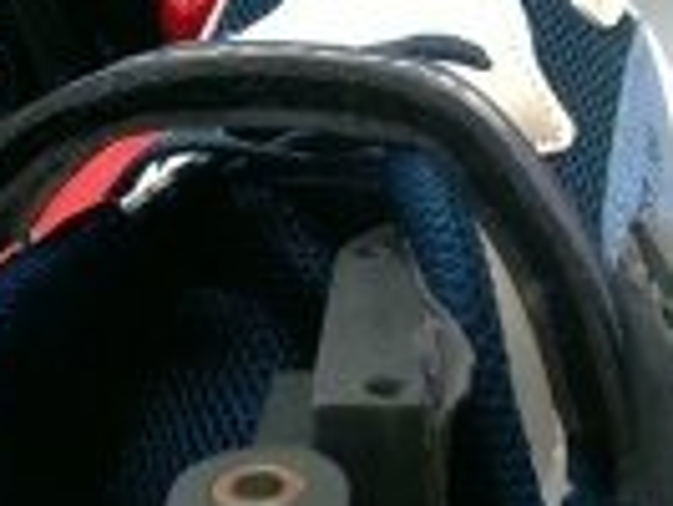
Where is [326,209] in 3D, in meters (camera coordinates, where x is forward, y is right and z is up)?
(0.109, -0.001, 0.004)

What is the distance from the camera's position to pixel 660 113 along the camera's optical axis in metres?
0.147

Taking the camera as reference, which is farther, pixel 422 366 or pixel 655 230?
pixel 655 230

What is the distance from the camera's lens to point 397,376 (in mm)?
78

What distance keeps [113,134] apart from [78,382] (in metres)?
0.027

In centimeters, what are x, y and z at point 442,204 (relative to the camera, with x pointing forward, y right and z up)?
(9.2, 0.9, 0.4)

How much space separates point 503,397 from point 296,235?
3.2cm

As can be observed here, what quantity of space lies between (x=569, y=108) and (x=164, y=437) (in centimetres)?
6.1

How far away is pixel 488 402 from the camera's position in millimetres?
89

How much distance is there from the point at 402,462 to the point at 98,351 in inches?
1.66

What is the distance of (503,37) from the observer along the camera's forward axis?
0.136 m

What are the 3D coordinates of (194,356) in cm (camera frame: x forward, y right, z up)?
(11.3, -1.4, -1.0)

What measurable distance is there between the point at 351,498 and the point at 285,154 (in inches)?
1.72

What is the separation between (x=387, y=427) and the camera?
0.247 feet

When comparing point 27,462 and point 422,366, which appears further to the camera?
point 27,462

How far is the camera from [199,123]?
90mm

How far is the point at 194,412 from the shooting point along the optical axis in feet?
0.374

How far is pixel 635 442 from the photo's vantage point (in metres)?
0.090

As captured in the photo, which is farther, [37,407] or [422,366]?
[37,407]

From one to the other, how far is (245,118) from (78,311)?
0.083 ft

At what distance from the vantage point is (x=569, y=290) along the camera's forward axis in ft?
0.293
